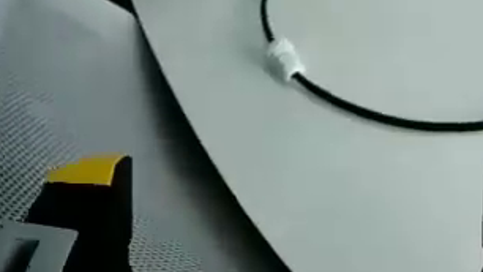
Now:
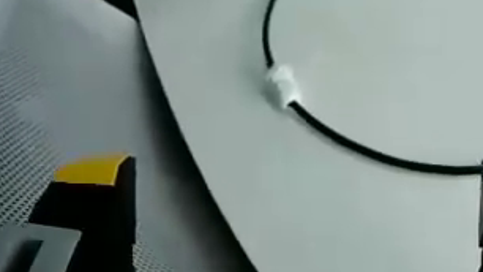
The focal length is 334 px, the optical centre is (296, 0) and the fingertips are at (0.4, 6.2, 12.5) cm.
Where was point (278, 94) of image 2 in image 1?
[280, 67]
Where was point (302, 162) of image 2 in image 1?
[306, 131]
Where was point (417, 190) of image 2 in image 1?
[421, 150]
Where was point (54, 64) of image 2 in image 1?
[54, 57]
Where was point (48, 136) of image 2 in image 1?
[50, 128]
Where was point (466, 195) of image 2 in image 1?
[469, 152]
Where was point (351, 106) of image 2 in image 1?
[351, 73]
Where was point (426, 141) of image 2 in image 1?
[426, 100]
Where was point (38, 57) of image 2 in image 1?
[38, 51]
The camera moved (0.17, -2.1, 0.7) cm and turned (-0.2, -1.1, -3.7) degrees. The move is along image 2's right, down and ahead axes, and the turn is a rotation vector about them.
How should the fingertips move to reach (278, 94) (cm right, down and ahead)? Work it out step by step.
Match in image 1: (280, 67)
Lens distortion: too large to triangulate
Depth ≈ 24.6 cm
Right of the camera ≈ -1.4 cm
Down from the camera ≈ 7.1 cm
From the fingertips = (right, down, depth) − fingertips = (-1.4, 7.1, 24.6) − (0.4, 6.2, 12.5) = (-1.8, 0.9, 12.1) cm
Is that point where the fingertips would close? no
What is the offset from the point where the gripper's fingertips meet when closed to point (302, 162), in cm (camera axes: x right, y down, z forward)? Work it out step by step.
Match in image 1: (306, 131)
Lens distortion: too large to triangulate
Depth ≈ 20.9 cm
Right of the camera ≈ 0.4 cm
Down from the camera ≈ 11.0 cm
From the fingertips = (right, down, depth) − fingertips = (0.4, 11.0, 20.9) − (0.4, 6.2, 12.5) = (0.0, 4.8, 8.4) cm
Is that point where the fingertips would close? no
